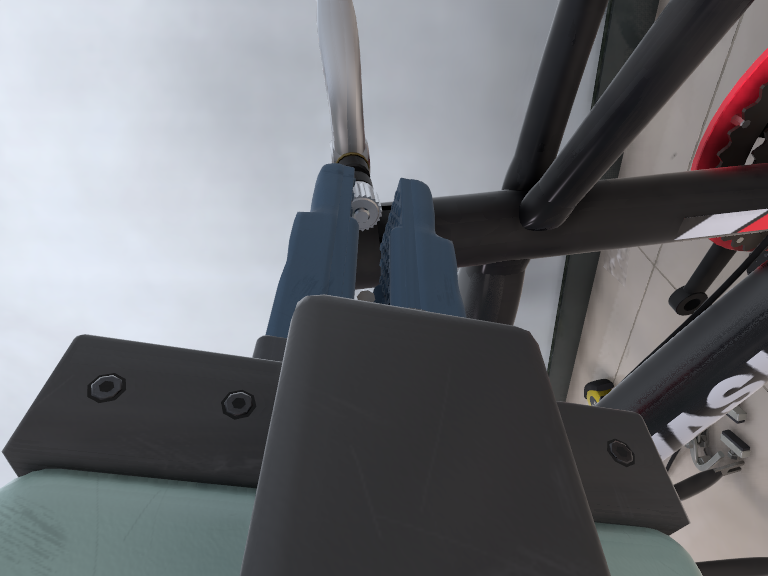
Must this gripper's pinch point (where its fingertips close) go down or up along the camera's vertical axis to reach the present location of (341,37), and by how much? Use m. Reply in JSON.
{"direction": "up", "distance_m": 0.070}

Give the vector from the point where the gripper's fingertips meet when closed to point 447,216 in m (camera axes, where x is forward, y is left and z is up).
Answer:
(0.042, -0.032, 0.004)

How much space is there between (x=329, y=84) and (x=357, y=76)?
11 millimetres

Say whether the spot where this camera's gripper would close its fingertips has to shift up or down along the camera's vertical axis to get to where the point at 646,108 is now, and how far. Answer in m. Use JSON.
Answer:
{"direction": "up", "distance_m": 0.031}

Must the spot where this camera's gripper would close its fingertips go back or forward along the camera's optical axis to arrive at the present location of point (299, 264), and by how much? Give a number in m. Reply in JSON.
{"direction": "back", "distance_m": 0.050}

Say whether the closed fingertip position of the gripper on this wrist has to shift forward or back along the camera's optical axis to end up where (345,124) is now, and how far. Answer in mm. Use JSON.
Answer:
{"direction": "forward", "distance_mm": 34}

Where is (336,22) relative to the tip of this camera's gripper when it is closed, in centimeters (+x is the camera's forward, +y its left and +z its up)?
(2.5, 1.3, 7.6)

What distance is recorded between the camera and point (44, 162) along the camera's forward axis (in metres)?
0.585

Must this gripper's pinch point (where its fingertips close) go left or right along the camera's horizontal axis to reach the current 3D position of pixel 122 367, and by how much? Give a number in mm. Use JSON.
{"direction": "left", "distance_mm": 32}

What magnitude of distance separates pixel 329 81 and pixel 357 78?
0.036 feet

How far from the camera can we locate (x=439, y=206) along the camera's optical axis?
201mm

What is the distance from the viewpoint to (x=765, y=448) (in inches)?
21.43

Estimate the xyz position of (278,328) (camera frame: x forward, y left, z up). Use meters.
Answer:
(0.091, 0.021, -0.008)

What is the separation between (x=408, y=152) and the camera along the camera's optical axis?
65.3cm

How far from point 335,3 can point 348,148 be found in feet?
0.176

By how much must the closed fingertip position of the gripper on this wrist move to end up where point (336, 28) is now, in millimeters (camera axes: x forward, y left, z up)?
(25, 13, 74)

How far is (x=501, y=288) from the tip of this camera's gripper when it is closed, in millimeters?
93

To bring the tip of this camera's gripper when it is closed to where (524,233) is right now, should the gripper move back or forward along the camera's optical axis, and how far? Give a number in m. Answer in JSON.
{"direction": "forward", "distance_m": 0.046}

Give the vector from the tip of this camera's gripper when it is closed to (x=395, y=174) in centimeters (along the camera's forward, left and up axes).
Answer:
(51.8, -2.2, 13.6)

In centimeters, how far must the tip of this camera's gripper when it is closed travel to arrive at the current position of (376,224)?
2.2
